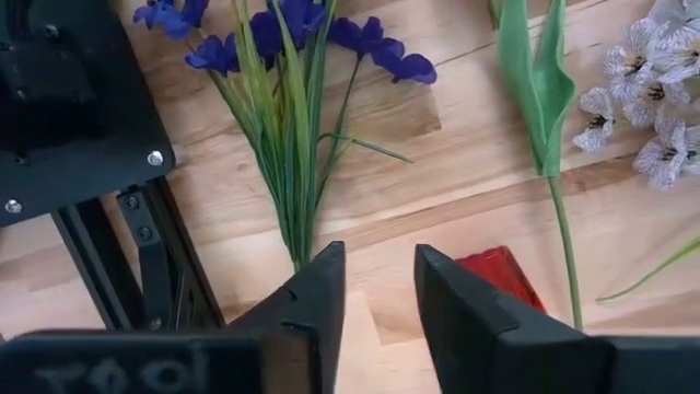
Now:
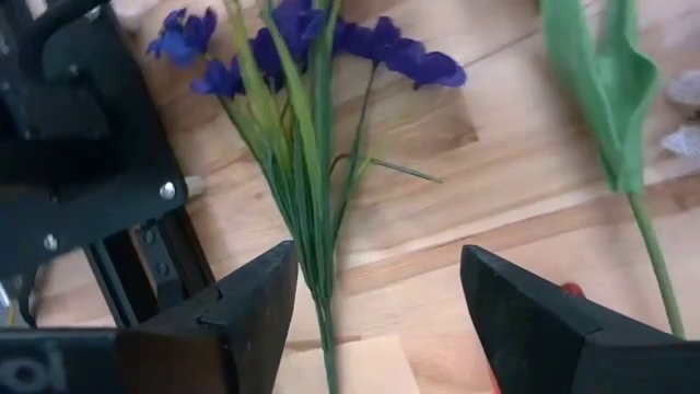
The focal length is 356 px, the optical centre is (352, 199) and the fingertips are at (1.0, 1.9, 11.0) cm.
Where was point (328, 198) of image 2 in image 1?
[314, 172]
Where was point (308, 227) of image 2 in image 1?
[294, 198]
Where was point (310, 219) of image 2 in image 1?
[296, 191]
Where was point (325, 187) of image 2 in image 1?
[312, 162]
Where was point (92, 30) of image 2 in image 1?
out of view
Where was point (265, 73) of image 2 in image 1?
[261, 55]
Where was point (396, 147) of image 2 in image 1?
[373, 130]
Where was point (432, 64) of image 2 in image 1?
[411, 62]
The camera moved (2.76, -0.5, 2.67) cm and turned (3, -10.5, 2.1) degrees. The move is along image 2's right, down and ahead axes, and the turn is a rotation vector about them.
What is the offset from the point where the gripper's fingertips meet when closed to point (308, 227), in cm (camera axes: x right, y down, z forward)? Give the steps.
In image 1: (294, 198)
Lens distortion: small
Without the rotation = (294, 198) rotated by (-3, 10.5, -2.1) degrees = (360, 218)
Disparity in x = 360 − 308 = 52 px
Pixels from centre = 360 − 352 = 8 px
Depth = (focal length × move right − pixels from centre × move ahead) / disparity = (356 × 2.76 − 8 × 2.67) / 52 = (982.56 − 21.36) / 52 = 961.2 / 52 = 18.5 cm
Right of the camera = (x − centre x) × depth / focal length = (308 − 352) × 18.5 / 356 = -2.3 cm
Down from the camera = (y − centre y) × depth / focal length = (227 − 199) × 18.5 / 356 = 1.5 cm
From the fingertips = (right, down, depth) − fingertips = (-2.3, 1.5, 18.5) − (1.0, 1.9, 11.0) = (-3.3, -0.4, 7.5) cm
Between the fingers? no
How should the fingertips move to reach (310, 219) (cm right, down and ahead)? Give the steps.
In image 1: (296, 191)
Lens distortion: small
Without the rotation = (296, 191) rotated by (-3, 10.5, -2.1) degrees = (362, 211)
Disparity in x = 362 − 310 = 52 px
Pixels from centre = 362 − 352 = 10 px
Depth = (focal length × move right − pixels from centre × move ahead) / disparity = (356 × 2.76 − 10 × 2.67) / 52 = (982.56 − 26.7) / 52 = 955.86 / 52 = 18.4 cm
Right of the camera = (x − centre x) × depth / focal length = (310 − 352) × 18.4 / 356 = -2.2 cm
Down from the camera = (y − centre y) × depth / focal length = (219 − 199) × 18.4 / 356 = 1.0 cm
From the fingertips = (right, down, depth) − fingertips = (-2.2, 1.0, 18.4) − (1.0, 1.9, 11.0) = (-3.2, -0.9, 7.4) cm
Between the fingers? no
